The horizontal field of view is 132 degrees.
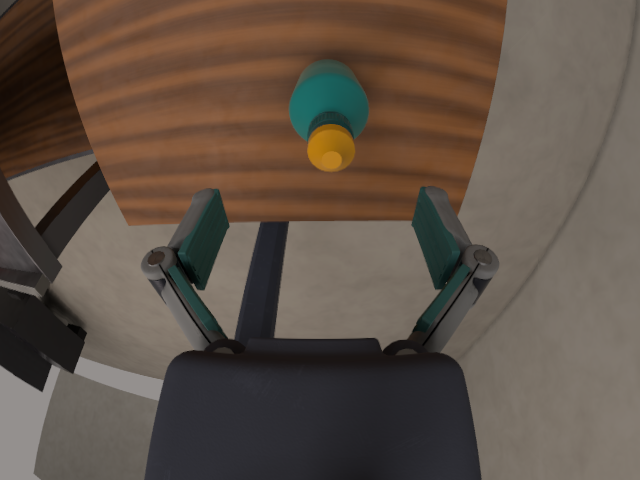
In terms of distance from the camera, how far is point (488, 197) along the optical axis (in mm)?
1281

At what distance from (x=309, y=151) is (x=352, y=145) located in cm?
2.7

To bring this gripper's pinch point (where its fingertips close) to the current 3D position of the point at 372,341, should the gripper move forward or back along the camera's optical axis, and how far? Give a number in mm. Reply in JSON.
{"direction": "back", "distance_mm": 73}

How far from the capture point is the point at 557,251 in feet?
4.729

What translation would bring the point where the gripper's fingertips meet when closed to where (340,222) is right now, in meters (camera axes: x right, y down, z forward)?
(0.106, -0.073, 1.290)

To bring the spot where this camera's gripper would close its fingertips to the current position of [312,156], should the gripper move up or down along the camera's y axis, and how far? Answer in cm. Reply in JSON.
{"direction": "up", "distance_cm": 3.5}

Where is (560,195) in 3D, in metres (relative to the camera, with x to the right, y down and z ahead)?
(1.457, -0.270, 1.229)

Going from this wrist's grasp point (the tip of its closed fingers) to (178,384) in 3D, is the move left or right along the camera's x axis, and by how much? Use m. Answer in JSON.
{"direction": "left", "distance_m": 0.030}

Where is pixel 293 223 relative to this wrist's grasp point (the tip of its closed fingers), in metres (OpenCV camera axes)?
(-0.137, -0.068, 1.299)

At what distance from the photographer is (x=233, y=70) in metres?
0.285

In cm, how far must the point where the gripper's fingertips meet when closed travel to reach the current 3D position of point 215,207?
5.0

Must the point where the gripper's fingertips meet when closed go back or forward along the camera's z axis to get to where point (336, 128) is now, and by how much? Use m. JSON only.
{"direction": "forward", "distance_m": 0.025}

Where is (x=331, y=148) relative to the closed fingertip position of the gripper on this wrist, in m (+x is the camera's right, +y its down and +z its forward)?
(0.007, -0.036, 0.021)

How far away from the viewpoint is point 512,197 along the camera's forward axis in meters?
1.270

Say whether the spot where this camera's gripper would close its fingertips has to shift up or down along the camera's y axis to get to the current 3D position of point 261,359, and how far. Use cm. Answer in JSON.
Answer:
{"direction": "down", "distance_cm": 4.4}

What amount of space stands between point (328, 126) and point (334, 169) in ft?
0.091

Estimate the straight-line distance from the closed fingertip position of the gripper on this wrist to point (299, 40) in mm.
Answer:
247

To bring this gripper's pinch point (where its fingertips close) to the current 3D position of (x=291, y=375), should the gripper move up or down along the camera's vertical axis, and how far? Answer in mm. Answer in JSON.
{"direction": "down", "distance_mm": 45}

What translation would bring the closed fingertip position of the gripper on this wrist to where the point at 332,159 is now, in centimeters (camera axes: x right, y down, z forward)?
(0.8, -3.0, 2.4)

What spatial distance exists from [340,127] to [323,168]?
0.093 ft
